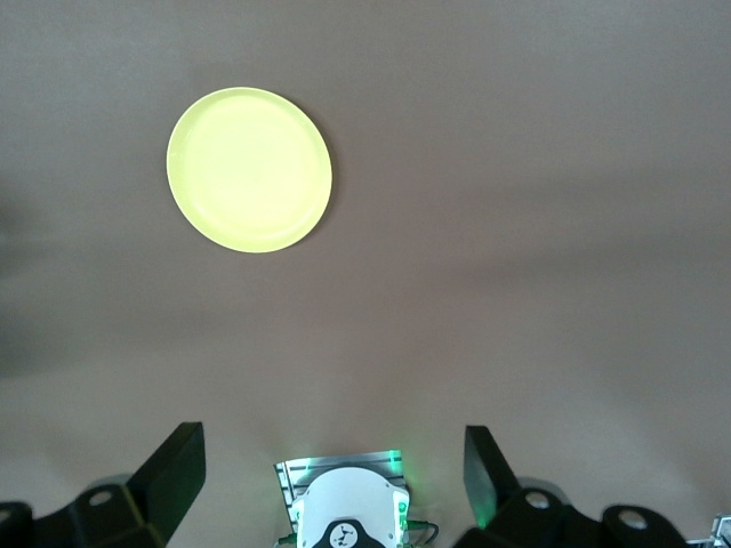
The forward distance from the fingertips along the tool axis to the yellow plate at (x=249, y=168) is 0.36 m.
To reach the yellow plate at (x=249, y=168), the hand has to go left.
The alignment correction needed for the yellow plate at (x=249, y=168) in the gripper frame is 0.12 m to the left and 0.14 m up.
